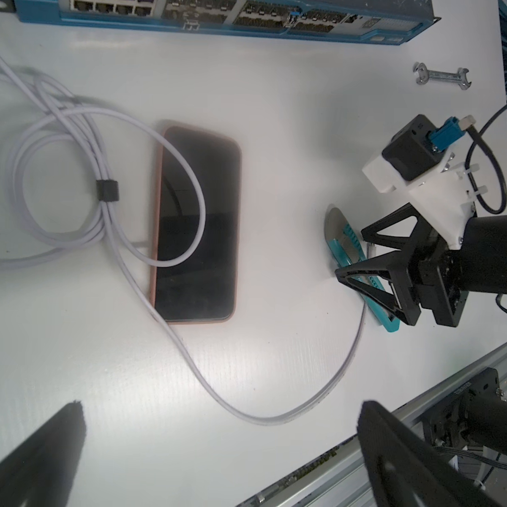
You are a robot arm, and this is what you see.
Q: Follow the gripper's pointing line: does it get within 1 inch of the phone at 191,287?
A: no
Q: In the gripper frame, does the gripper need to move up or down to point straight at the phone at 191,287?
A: The gripper should go down.
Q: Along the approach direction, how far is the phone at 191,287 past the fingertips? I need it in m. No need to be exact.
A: Around 0.13 metres forward.
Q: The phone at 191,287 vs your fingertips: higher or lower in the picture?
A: The phone at 191,287 is higher in the picture.
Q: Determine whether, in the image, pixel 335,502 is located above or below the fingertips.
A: In the image, pixel 335,502 is below the fingertips.
